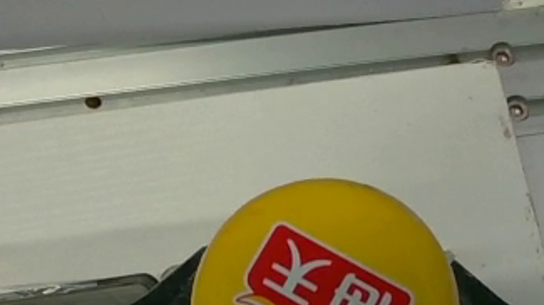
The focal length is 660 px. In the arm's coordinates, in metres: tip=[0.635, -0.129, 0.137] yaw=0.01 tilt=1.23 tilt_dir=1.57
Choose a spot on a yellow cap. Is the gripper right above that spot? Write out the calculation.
Yellow cap: pixel (325, 297)
Going straight down, the gripper lands at: (322, 262)
Error right in the picture ~ 0.000 m
Error up in the picture ~ -0.020 m
Picture right, in the arm's axes = (cos(yaw), sin(yaw)) = (cos(0.01), sin(0.01)) = (1.000, 0.010)
Picture up, in the arm's axes = (-sin(yaw), cos(yaw)) = (-0.010, 1.000)
Move = error right * picture right + error up * picture up = 0.000 * (1.000, 0.010) + (-0.020) * (-0.010, 1.000) = (0.000, -0.020) m
New position = tip + move = (0.635, -0.129) + (0.000, -0.020) = (0.635, -0.149) m
Distance to move = sqrt(0.000**2 + (-0.020)**2) = 0.02000 m
Lined up (within 0.02 m)? 0.02000 >= 0.02, so no
